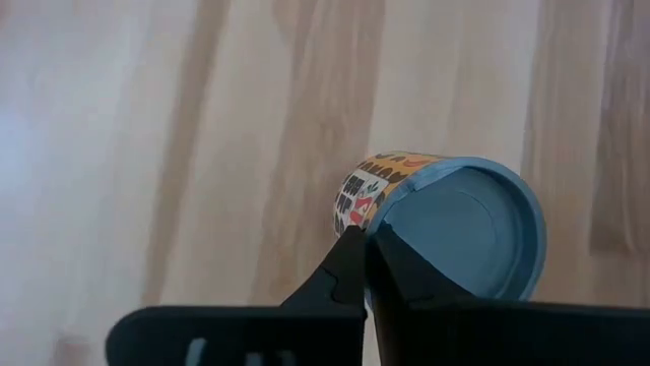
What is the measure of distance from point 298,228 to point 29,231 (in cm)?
12.5

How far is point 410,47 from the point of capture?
161 millimetres

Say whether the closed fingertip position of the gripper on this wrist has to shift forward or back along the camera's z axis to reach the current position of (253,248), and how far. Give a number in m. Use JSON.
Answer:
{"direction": "forward", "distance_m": 0.044}

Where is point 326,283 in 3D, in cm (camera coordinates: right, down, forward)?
(-0.1, 2.0, 6.7)

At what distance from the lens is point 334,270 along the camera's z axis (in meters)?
0.073

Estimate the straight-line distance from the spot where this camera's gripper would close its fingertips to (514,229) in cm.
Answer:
5.8

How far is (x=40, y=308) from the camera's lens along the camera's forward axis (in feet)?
0.495

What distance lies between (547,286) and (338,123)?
0.410 feet

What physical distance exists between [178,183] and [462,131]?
0.450ft

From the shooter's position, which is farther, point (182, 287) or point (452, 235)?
point (182, 287)

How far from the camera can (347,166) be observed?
15.6 centimetres

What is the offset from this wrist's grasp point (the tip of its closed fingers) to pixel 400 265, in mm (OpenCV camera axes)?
(5, 0, -33)

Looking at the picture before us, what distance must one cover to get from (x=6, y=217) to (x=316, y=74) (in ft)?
0.521

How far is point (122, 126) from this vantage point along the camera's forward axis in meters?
0.156

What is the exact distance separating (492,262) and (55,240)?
0.190 meters

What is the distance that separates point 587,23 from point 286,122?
15.8 cm

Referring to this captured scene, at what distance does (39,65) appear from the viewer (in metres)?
0.156

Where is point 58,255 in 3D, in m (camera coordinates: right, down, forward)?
(-0.126, 0.032, 0.152)

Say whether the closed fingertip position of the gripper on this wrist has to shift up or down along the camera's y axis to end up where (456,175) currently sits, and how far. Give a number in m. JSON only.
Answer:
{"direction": "up", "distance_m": 0.022}

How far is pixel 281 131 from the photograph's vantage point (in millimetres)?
157

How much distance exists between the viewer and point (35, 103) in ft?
0.510

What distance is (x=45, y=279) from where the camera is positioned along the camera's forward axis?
0.151 metres

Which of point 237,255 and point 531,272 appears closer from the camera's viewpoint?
point 531,272

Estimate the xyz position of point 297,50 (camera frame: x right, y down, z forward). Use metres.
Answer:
(-0.016, -0.065, 0.159)
